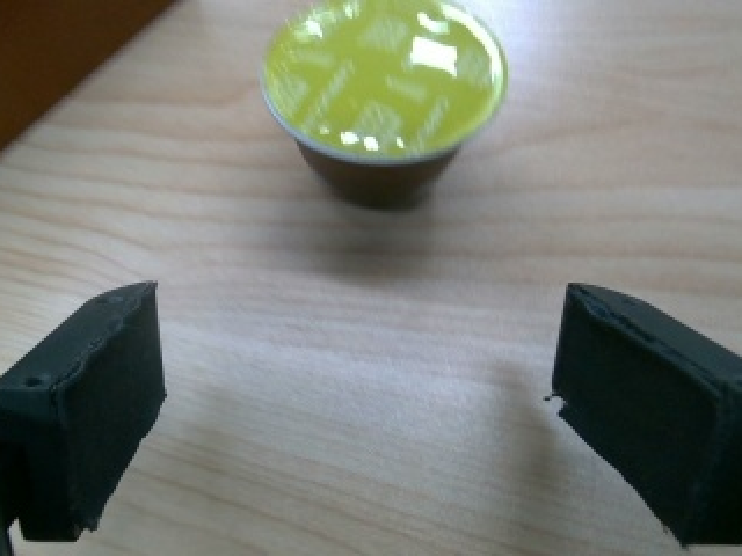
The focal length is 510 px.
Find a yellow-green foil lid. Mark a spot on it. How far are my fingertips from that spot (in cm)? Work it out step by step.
Where the fingertips would meet: at (356, 307), depth: about 11.2 cm
Yellow-green foil lid: at (388, 72), depth: about 10.8 cm
Ahead = object depth - fingertip depth = 10.8 - 11.2 = -0.4 cm
Right of the fingertips: about 0.7 cm
Down from the fingertips: about -5.0 cm
Total distance = sqrt(ahead^2 + right^2 + down^2) = sqrt((-0.4)^2 + 0.7^2 + (-5.0)^2) = 5.1 cm
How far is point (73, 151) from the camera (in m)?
0.153
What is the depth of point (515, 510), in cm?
10.0
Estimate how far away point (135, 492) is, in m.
0.106
